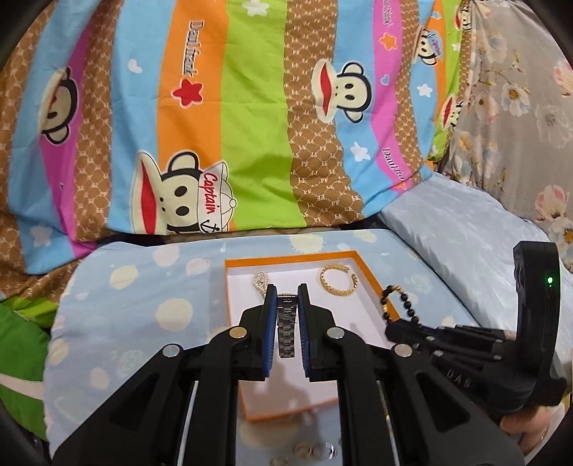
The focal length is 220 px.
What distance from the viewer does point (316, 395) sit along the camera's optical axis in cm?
18.3

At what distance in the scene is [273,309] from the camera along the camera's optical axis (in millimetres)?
101

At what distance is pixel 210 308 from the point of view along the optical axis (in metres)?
0.26

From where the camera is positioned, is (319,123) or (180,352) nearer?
(180,352)

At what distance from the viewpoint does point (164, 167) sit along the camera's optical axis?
34.4cm

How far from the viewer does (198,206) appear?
39.2 cm

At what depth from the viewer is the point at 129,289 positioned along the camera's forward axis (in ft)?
0.80

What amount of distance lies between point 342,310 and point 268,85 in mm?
471

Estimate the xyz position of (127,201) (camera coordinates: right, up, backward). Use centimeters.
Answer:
(-30.6, 6.1, -34.2)

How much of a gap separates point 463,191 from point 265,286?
93.0cm

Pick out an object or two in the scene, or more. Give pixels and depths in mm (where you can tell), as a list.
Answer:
- gold bangle (337, 284)
- silver watch band (287, 323)
- striped monkey-print quilt (251, 125): 415 mm
- beads (398, 301)
- orange-rimmed tray (370, 277): 307 mm

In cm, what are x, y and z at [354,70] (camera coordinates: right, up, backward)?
(19.0, 45.5, -47.4)

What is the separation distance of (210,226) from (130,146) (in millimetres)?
226

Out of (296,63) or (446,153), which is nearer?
(296,63)

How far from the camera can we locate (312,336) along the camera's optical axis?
79 mm

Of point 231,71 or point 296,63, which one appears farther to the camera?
point 296,63

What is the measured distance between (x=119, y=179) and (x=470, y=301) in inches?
27.65

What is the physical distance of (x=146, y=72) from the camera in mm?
276
